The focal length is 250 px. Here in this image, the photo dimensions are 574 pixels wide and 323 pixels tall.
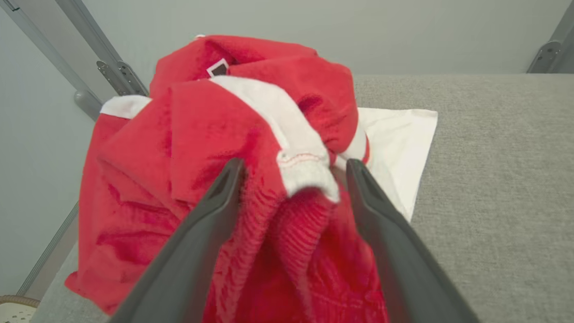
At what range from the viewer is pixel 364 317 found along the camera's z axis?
106 mm

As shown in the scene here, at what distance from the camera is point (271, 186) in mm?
81

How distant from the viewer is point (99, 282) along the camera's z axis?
0.124 metres

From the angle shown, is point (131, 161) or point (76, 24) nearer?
point (131, 161)

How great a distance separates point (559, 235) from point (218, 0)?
1.935 feet

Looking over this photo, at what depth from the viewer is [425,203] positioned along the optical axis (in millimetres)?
158

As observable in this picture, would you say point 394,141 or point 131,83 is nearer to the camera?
point 394,141

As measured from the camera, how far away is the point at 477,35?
1.494 ft

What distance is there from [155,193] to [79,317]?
0.134m

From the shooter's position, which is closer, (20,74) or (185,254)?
(185,254)

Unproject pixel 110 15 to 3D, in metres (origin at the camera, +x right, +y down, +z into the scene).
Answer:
(-0.406, -0.338, 0.555)

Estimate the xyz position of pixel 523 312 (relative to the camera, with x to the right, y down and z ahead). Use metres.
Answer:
(0.114, 0.073, 0.117)

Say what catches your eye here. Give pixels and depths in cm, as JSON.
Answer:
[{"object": "red garment", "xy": [179, 130], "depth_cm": 10.3}]

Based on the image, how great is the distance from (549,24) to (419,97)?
0.438 metres

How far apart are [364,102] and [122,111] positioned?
0.643ft

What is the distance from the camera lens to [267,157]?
3.50 inches

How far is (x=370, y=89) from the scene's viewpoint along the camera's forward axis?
247 millimetres

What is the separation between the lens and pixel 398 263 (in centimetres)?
6.5
